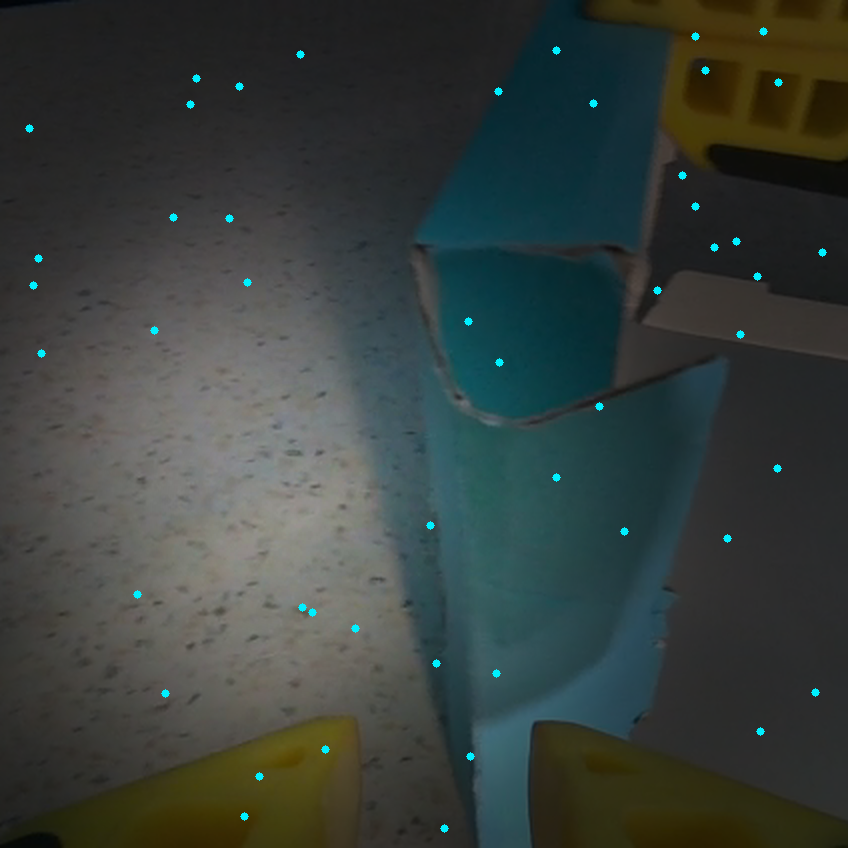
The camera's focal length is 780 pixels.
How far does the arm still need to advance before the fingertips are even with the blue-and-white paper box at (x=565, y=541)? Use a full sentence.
The forward distance from the fingertips along the approach axis to the blue-and-white paper box at (x=565, y=541) is 0.9 cm.

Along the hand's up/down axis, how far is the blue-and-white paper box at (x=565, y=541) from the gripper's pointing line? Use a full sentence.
The gripper's vertical error to the blue-and-white paper box at (x=565, y=541), expressed in its own frame, is 2.6 cm up.

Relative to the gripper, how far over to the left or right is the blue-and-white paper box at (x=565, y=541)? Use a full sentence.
The arm's lateral step to align the jaws with the blue-and-white paper box at (x=565, y=541) is 1.4 cm to the right.

